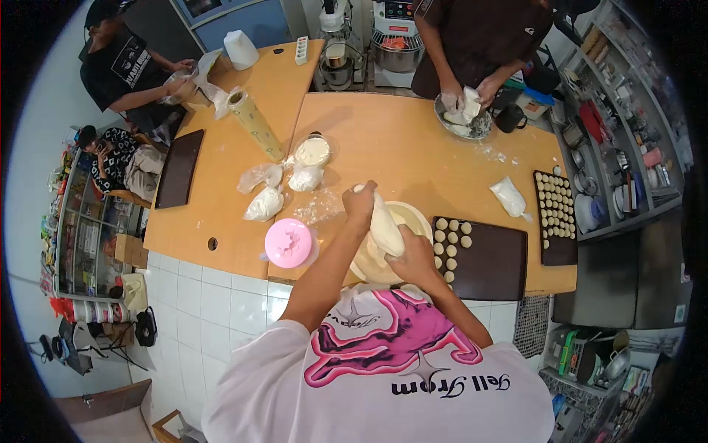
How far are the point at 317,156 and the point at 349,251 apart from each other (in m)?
0.396

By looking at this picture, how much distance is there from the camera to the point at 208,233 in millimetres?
707

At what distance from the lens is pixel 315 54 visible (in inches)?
33.93

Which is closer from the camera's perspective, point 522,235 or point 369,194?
point 369,194

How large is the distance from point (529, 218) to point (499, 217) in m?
0.131

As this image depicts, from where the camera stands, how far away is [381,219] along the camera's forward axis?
0.417m

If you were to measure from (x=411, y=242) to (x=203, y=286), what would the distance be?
1.631 metres

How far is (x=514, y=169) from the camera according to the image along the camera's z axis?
0.680 meters

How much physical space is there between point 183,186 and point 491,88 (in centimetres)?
123.0

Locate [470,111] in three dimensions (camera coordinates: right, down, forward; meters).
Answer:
(0.397, -0.382, 0.631)

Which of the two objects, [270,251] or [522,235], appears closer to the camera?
[270,251]

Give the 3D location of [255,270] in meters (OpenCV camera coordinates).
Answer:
(-0.322, 0.155, 0.677)

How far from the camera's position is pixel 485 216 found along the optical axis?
63.6cm

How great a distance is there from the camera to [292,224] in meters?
0.525

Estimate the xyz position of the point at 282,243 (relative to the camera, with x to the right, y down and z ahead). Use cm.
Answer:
(-16.5, 4.8, 50.4)

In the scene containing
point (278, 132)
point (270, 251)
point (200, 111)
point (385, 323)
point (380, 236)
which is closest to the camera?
point (385, 323)

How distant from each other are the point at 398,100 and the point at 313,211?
1.727 feet

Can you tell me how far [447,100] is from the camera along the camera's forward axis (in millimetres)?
607

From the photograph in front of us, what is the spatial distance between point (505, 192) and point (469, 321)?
502 mm

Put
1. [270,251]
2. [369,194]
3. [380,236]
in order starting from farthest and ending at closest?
[270,251]
[369,194]
[380,236]

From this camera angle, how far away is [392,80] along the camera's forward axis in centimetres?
147.2

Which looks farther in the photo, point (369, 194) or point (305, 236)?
point (305, 236)

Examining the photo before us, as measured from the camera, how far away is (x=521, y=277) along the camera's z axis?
0.605 metres
